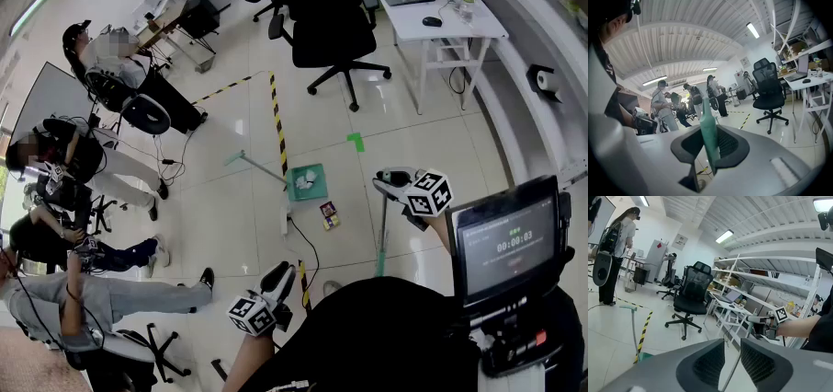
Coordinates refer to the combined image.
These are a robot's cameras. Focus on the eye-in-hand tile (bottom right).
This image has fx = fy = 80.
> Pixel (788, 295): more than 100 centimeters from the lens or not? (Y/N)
Y
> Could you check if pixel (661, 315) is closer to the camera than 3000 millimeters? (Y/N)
Y
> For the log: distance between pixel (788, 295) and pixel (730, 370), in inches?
approx. 108.6 inches
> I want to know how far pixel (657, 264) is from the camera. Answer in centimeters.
approx. 309.1 centimeters
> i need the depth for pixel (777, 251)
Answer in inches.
approx. 68.1 inches
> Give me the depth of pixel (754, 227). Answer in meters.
approx. 1.911 meters
